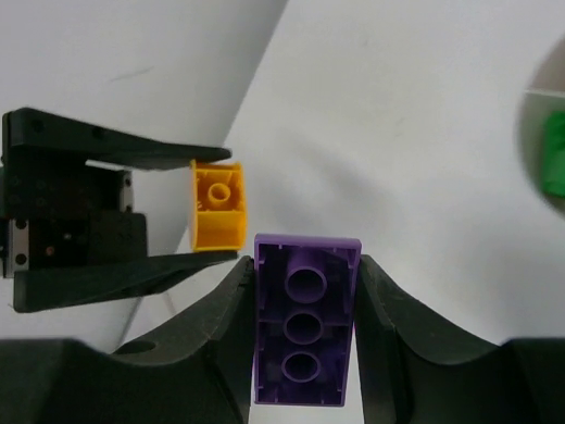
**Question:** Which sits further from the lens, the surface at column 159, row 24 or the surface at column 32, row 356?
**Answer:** the surface at column 159, row 24

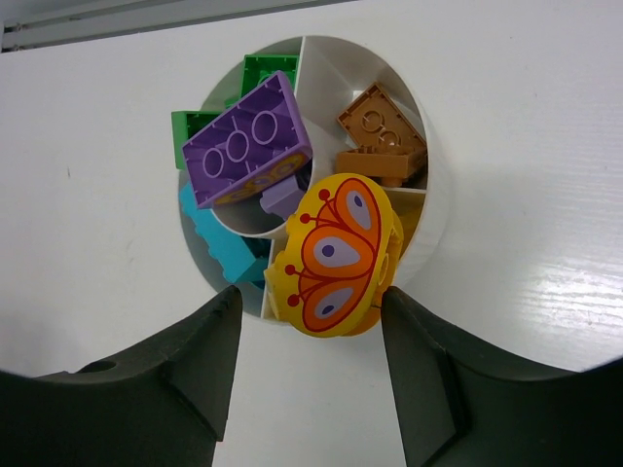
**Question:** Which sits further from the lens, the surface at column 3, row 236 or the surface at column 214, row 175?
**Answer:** the surface at column 3, row 236

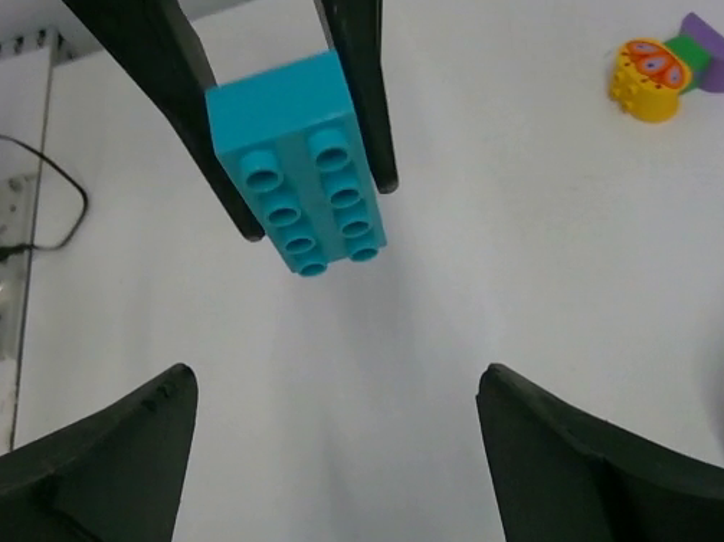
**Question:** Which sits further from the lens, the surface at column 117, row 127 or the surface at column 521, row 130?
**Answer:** the surface at column 117, row 127

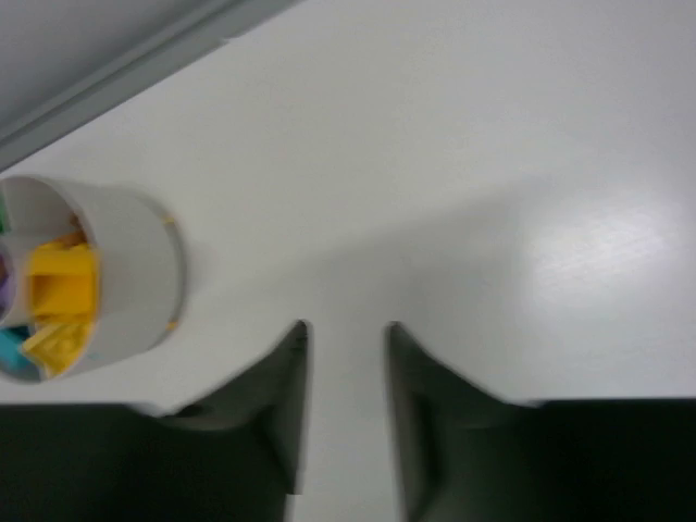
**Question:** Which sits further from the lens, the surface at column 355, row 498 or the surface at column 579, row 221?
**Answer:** the surface at column 355, row 498

